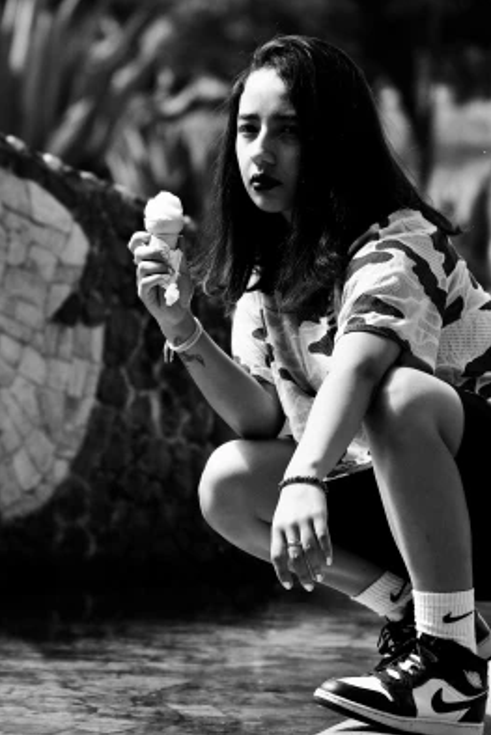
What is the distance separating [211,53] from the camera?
40.7 m

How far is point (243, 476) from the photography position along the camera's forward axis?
128 inches

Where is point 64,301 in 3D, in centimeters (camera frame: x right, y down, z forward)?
(-41, -15, 521)

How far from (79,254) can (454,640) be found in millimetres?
2414

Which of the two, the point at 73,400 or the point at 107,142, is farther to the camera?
the point at 107,142

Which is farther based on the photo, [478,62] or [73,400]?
[478,62]

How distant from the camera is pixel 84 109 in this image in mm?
13600

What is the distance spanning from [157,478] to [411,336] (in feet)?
8.01

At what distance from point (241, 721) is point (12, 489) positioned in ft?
5.04

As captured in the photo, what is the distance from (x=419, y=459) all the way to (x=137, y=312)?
2514 mm

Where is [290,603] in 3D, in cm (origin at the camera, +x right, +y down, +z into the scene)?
(10, 52, 510)

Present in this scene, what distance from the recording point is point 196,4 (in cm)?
3941

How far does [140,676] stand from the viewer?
4000 millimetres

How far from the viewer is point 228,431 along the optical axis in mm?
5555

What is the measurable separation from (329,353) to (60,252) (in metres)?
2.07

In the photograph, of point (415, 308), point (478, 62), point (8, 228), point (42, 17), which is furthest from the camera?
point (478, 62)

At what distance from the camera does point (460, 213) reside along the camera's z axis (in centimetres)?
1957

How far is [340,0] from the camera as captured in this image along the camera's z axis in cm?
4060

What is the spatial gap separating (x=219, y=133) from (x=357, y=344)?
0.62 m

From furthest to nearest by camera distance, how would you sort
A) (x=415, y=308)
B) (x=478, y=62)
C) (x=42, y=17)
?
(x=478, y=62) → (x=42, y=17) → (x=415, y=308)

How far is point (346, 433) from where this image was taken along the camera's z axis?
9.35ft

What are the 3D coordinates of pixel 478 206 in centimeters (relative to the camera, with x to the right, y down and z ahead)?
(186, -129, 1837)
